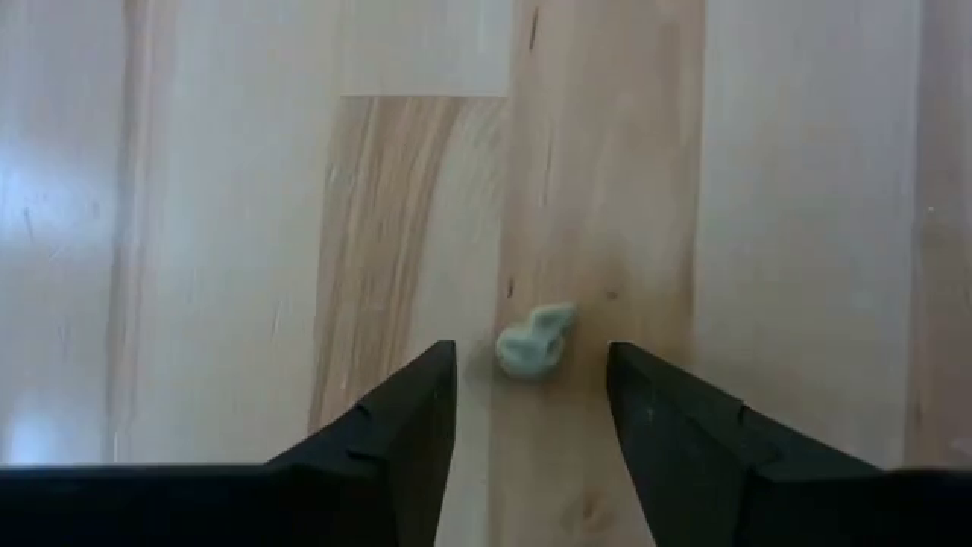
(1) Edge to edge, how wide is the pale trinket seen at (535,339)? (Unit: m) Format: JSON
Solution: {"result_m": 0.014}
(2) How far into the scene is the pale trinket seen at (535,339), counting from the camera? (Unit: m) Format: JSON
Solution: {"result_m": 0.109}
